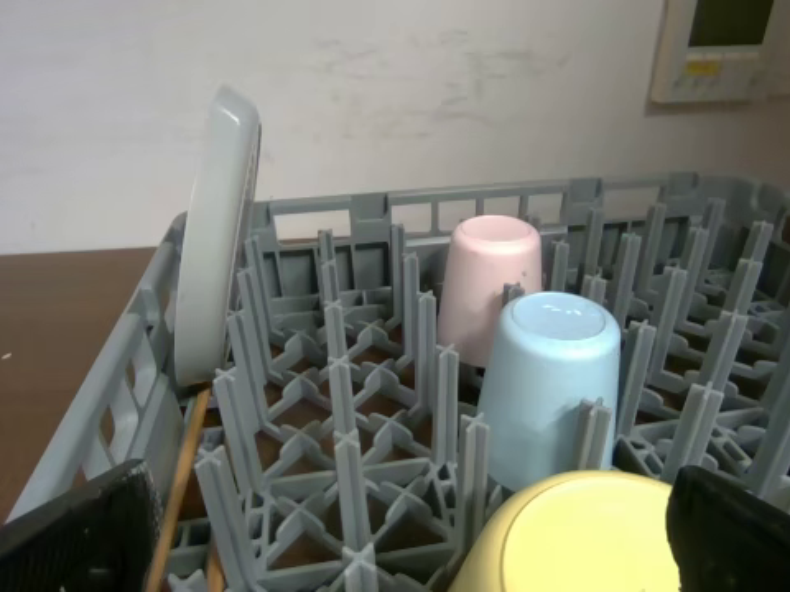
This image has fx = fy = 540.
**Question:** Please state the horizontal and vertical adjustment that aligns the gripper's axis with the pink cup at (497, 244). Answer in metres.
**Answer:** right by 0.052 m, down by 0.038 m

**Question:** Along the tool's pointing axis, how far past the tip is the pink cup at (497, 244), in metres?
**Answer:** 0.242 m

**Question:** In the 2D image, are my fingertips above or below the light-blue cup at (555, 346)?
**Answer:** below

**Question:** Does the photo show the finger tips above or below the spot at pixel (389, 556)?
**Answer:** above

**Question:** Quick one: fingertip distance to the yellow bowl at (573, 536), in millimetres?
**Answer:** 105 mm

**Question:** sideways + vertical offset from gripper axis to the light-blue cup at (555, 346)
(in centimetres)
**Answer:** right by 6.3 cm, down by 4.8 cm

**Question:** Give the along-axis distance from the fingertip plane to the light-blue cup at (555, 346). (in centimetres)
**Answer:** 13.4 cm

